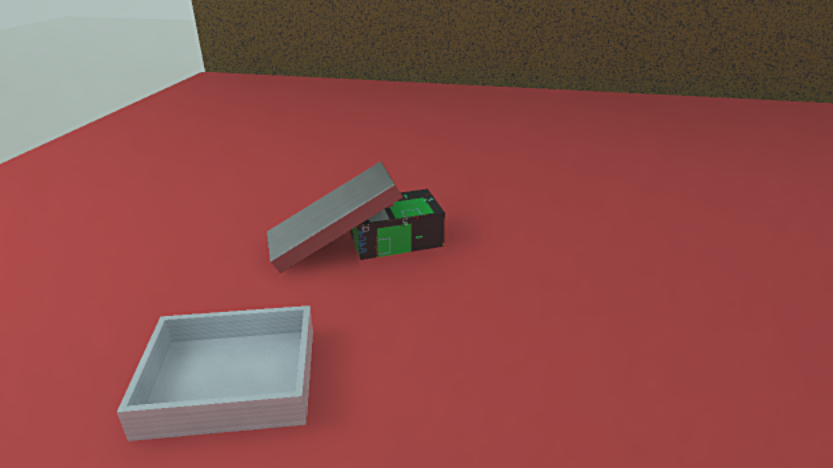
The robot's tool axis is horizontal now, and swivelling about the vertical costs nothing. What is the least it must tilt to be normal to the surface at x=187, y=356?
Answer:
approx. 90°
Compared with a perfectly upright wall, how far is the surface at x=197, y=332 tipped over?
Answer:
approx. 1°
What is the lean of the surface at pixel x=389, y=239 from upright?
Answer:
approx. 0°
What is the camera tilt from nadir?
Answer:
approx. 59°
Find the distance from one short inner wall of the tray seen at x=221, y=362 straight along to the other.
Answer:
approx. 8 cm
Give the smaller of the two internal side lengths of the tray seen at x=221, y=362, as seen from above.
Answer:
approx. 6 cm
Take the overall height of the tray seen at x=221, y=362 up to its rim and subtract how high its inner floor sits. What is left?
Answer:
approx. 2 cm
